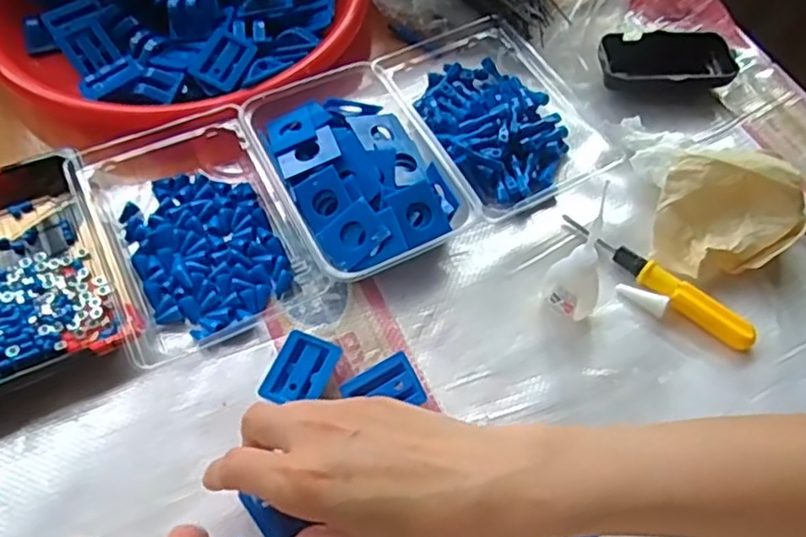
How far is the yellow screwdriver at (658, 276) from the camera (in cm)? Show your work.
Edges: (562, 216), (754, 344)
Physical size across the view ≈ 15.3 cm
Apparent size = √((754 − 562)² + (344 − 216)²) = 231 px
Focal length ≈ 680 px
Distance = focal length × physical size / apparent size = 680 × 15.3 / 231 = 45.0 cm
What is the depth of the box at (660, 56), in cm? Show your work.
Edges: (598, 58), (735, 59)
Physical size across the view ≈ 11.2 cm
Apparent size = √((735 − 598)² + (59 − 58)²) = 137 px
Distance = focal length × physical size / apparent size = 680 × 11.2 / 137 = 55.6 cm
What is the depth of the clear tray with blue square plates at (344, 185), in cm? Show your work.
Edges: (302, 81), (404, 261)
Physical size across the view ≈ 14.3 cm
Apparent size = √((404 − 302)² + (261 − 81)²) = 207 px
Distance = focal length × physical size / apparent size = 680 × 14.3 / 207 = 47.0 cm
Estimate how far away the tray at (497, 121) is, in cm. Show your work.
Edges: (437, 36), (556, 194)
Physical size across the view ≈ 15.1 cm
Apparent size = √((556 − 437)² + (194 − 36)²) = 198 px
Distance = focal length × physical size / apparent size = 680 × 15.1 / 198 = 51.9 cm
